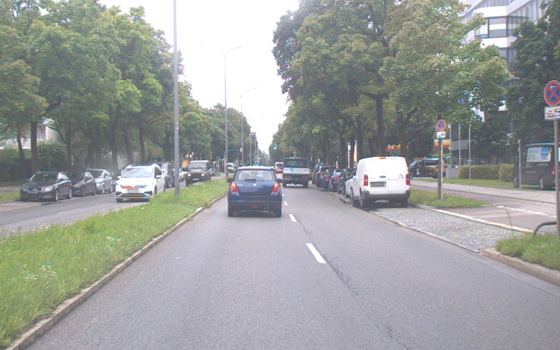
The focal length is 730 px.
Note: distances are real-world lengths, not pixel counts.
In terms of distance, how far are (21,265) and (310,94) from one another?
120 feet

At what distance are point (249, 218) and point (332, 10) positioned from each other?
18.0m

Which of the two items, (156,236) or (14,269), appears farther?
(156,236)

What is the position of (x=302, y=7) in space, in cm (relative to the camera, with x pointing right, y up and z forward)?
(134, 978, 4446)

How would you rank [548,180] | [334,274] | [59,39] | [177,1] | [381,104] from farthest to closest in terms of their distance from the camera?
[381,104] → [59,39] → [548,180] → [177,1] → [334,274]

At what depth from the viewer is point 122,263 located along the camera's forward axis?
1052 cm

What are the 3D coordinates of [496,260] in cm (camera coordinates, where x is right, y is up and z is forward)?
(365, -137, 1241)

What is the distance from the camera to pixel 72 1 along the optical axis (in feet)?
133

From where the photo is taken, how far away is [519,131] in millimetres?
55266

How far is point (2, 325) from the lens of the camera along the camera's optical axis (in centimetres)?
560

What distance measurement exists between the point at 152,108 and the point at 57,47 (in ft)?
107

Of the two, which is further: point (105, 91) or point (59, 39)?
point (105, 91)

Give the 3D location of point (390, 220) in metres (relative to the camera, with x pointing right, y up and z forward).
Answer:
(3.35, -1.33, 22.29)

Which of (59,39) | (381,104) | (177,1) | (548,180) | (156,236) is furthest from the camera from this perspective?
(381,104)

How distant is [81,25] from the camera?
40232mm

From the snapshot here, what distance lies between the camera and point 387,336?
6.63 metres

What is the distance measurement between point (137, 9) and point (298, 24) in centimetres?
2153

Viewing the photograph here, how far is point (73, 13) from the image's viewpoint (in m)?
40.0

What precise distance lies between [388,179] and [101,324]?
73.1ft

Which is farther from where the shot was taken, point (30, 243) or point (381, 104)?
point (381, 104)

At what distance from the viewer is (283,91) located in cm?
4444

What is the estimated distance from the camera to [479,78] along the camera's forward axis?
27.0 metres

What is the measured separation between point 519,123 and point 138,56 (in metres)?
30.6
